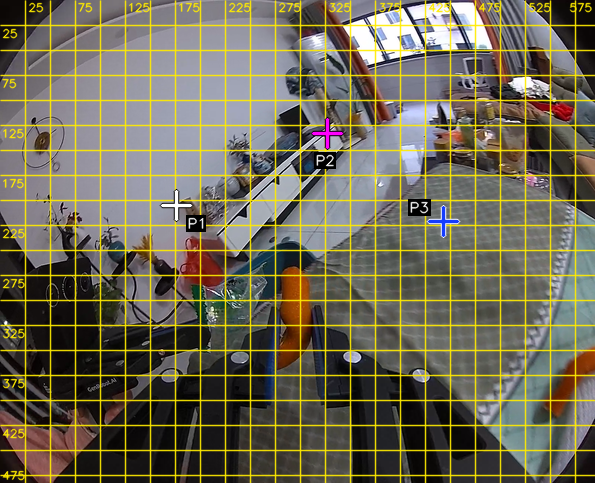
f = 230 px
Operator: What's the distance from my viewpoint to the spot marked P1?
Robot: About 1.48 m
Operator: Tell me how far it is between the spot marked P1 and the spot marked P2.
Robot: About 1.74 m
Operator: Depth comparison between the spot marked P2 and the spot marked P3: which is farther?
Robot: The spot marked P2
